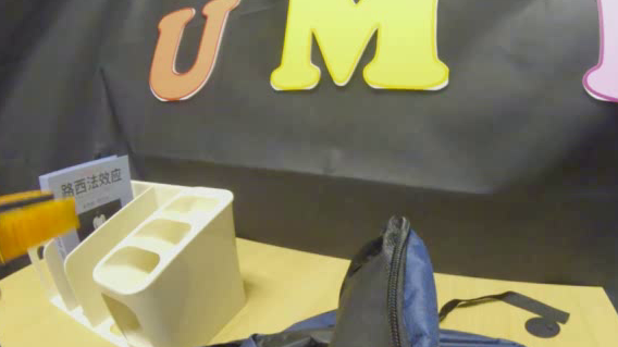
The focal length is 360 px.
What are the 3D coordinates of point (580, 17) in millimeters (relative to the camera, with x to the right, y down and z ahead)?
(364, -289, 370)

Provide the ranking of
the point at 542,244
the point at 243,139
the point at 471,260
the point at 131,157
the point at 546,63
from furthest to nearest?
1. the point at 131,157
2. the point at 243,139
3. the point at 471,260
4. the point at 542,244
5. the point at 546,63

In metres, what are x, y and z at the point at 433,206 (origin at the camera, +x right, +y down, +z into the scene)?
(0.201, 0.057, 0.549)

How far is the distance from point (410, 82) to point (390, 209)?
246 millimetres

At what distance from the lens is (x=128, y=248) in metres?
0.408

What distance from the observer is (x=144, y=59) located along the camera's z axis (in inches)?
38.42

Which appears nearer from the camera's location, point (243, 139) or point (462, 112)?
point (462, 112)

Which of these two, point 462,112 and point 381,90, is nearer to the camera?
point 462,112

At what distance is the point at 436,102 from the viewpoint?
0.527 m

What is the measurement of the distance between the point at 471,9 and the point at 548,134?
261mm

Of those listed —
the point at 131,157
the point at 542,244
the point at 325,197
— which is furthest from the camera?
the point at 131,157

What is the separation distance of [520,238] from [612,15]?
1.448ft

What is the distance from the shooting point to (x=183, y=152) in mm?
881

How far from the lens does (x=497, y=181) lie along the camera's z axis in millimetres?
482

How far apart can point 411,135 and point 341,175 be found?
0.494ft

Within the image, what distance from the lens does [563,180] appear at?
42.9 centimetres

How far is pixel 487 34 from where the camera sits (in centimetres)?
46.7

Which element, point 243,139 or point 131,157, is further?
point 131,157

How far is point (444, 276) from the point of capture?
1.905ft

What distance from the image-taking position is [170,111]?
90.8 centimetres

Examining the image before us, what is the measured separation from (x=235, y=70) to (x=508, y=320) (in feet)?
2.539

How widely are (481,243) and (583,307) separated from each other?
22.0 centimetres

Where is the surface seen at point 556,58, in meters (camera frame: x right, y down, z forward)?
(0.334, -0.209, 0.403)
